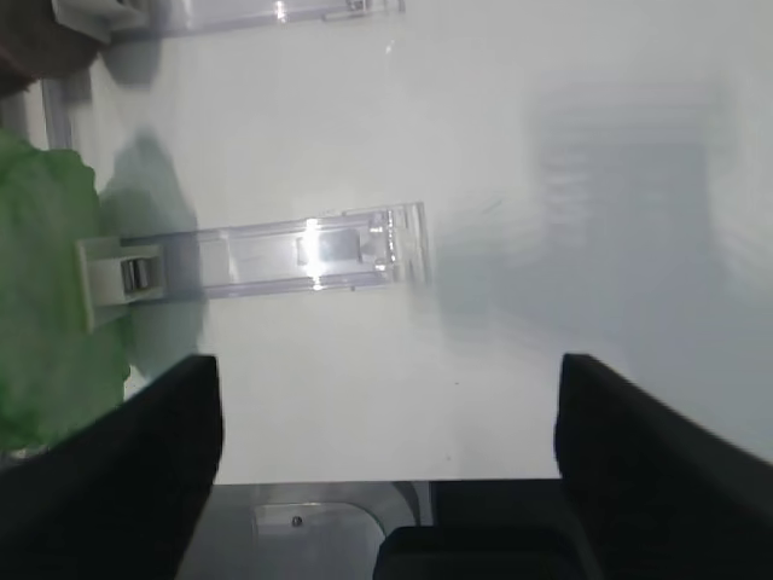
Give me the range from the camera to the lettuce at pixel [44, 290].
Options: 13.8 centimeters | 22.0 centimeters
22.0 centimeters
I need to line up with the lettuce at pixel [44, 290]. How far sideways?
Options: right: 12.7 centimeters | left: 12.7 centimeters
left: 12.7 centimeters
